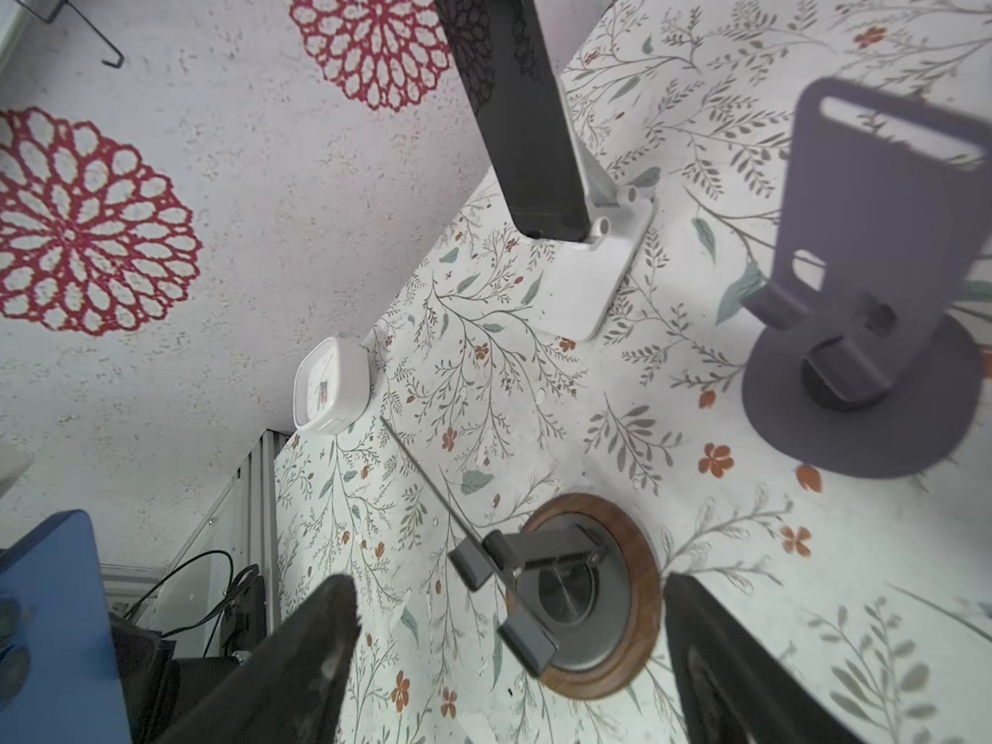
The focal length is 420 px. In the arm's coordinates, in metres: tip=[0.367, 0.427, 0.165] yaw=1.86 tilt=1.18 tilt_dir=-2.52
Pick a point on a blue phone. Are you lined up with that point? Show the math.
Blue phone: at (17, 646)
Going straight down, the gripper lands at: (709, 637)
Offset right in the image: about -0.181 m
Offset up in the image: about -0.007 m
Image right, in the arm's axes = (cos(yaw), sin(yaw)) = (cos(1.86), sin(1.86)) = (-0.285, 0.958)
Image up, in the arm's axes = (-sin(yaw), cos(yaw)) = (-0.958, -0.285)
Move = offset right * image right + offset up * image up = -0.181 * (-0.285, 0.958) + (-0.007) * (-0.958, -0.285) = (0.058, -0.171) m
Target = tip + move = (0.367, 0.427) + (0.058, -0.171) = (0.425, 0.256) m
Distance to move = sqrt(0.058^2 + (-0.171)^2) = 0.181 m
Lined up (within 0.02 m)? 0.181 >= 0.02, so no
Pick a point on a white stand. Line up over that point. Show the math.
White stand: at (587, 270)
Going straight down, the gripper lands at: (709, 637)
Offset right in the image: about -0.027 m
Offset up in the image: about 0.222 m
Image right, in the arm's axes = (cos(yaw), sin(yaw)) = (cos(1.86), sin(1.86)) = (-0.285, 0.958)
Image up, in the arm's axes = (-sin(yaw), cos(yaw)) = (-0.958, -0.285)
Move = offset right * image right + offset up * image up = -0.027 * (-0.285, 0.958) + 0.222 * (-0.958, -0.285) = (-0.205, -0.089) m
Target = tip + move = (0.367, 0.427) + (-0.205, -0.089) = (0.162, 0.338) m
Distance to move = sqrt((-0.205)^2 + (-0.089)^2) = 0.223 m
Lined up already (within 0.02 m)? 0.223 >= 0.02, so no
